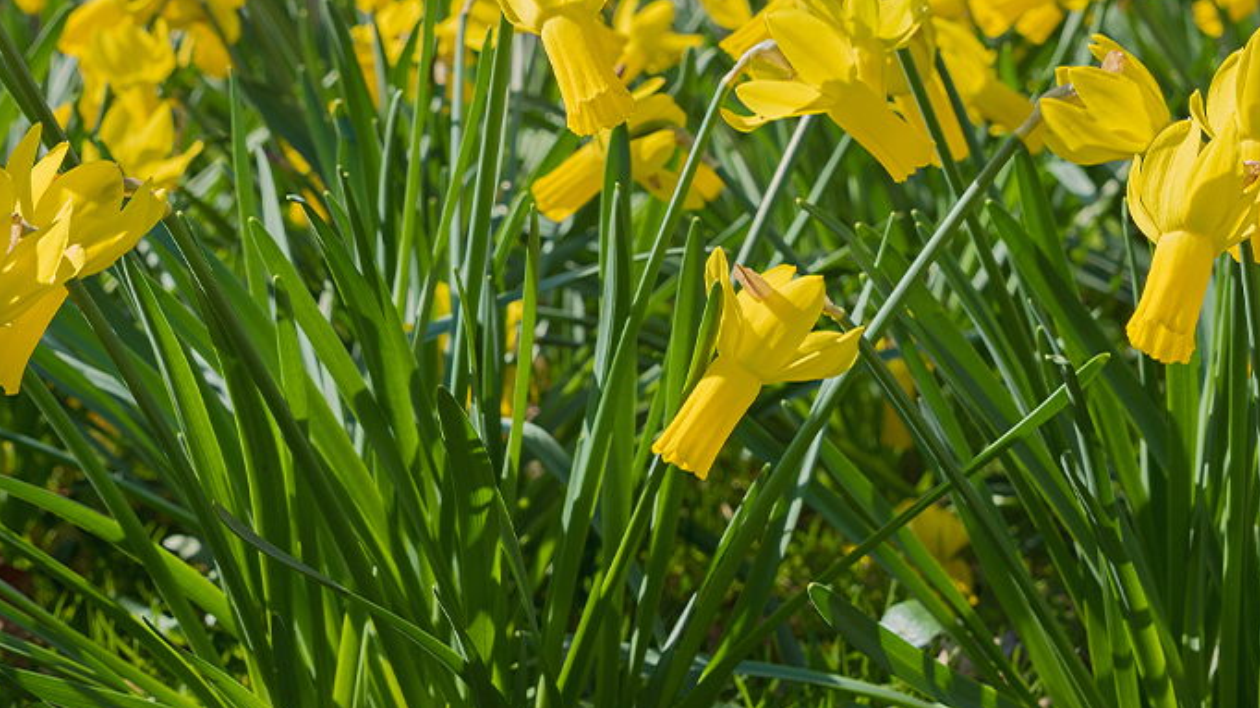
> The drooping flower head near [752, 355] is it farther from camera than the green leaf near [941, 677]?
no
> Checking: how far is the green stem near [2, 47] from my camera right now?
598 millimetres
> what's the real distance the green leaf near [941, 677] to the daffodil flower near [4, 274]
332 millimetres
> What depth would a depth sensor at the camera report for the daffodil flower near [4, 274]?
537 millimetres
